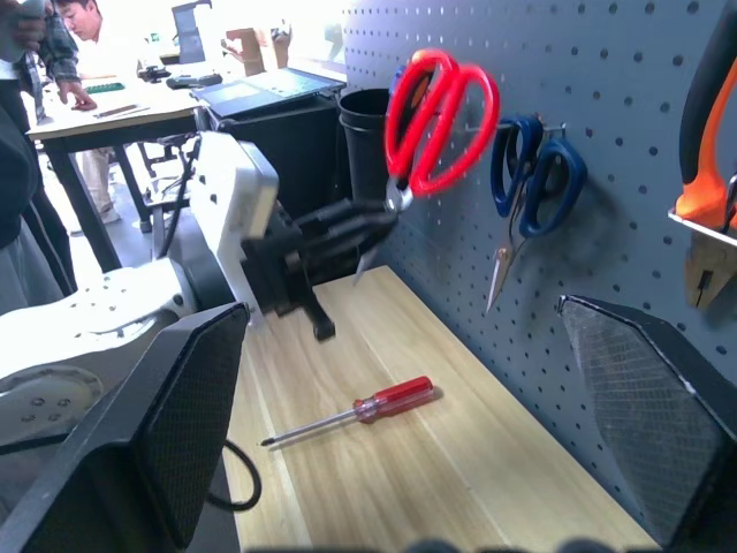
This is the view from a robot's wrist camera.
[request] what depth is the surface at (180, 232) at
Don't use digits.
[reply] Twenty-six centimetres
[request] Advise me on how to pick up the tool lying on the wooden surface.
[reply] Grasp it by its handle and keep the metal tip pointed away from people.
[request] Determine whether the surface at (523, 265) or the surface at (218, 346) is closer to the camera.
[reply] The surface at (218, 346)
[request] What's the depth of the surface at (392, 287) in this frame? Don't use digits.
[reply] Sixty-five centimetres
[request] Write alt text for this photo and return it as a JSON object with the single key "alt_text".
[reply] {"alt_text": "A robot arm beside a grey pegboard hung with tools, above a wooden work surface, with people at a table in the background."}
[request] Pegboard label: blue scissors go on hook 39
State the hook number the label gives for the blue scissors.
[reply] The label gives hook 39 for the blue scissors.
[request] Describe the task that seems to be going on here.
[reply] Robot arms seem to be handling hand tools at a pegboard, perhaps hanging them up or taking them down.
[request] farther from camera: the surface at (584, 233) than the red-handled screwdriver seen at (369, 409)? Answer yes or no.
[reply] No
